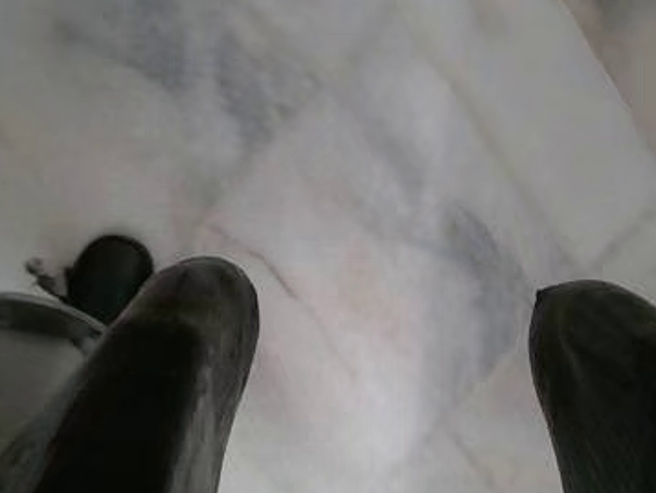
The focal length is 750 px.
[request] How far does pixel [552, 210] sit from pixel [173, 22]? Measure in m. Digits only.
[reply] 0.358
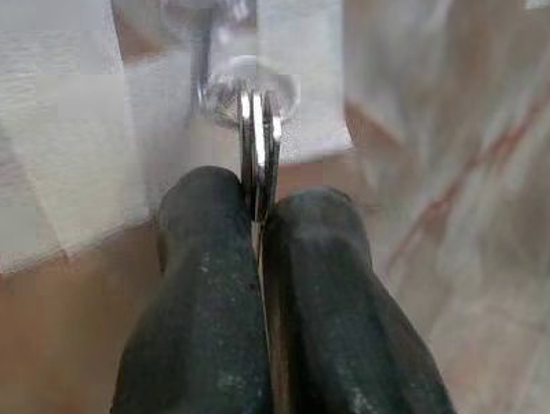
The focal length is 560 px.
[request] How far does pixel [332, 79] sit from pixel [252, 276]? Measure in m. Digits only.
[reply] 0.083
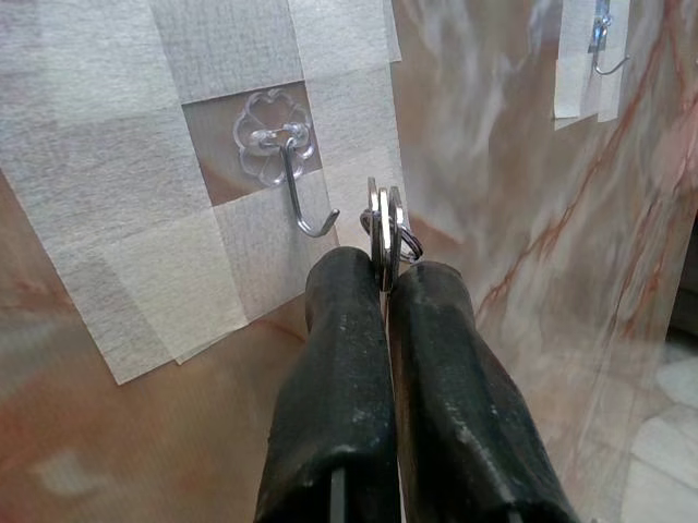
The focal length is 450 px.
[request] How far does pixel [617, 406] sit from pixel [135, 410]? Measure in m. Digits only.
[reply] 0.557
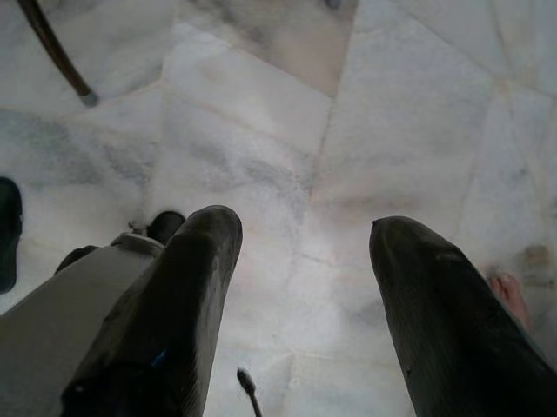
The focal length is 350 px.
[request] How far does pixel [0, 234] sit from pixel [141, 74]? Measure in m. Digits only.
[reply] 0.346
